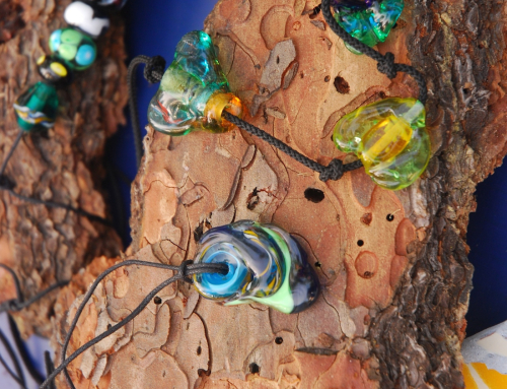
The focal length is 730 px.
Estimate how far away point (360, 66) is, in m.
0.194
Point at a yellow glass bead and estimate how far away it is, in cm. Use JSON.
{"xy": [387, 140], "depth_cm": 17.6}
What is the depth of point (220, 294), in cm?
18.6
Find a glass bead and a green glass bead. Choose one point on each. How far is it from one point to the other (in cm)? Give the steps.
Glass bead: at (257, 267), depth ≈ 18.7 cm
Green glass bead: at (193, 90), depth ≈ 20.1 cm
Difference in the image plane ≈ 5.0 cm
Depth difference = 20.1 - 18.7 = 1.4 cm
Straight-line distance = √(difference in the image plane² + depth difference²) = √(5.0² + 1.4²) = 5.2 cm
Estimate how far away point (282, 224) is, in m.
0.201
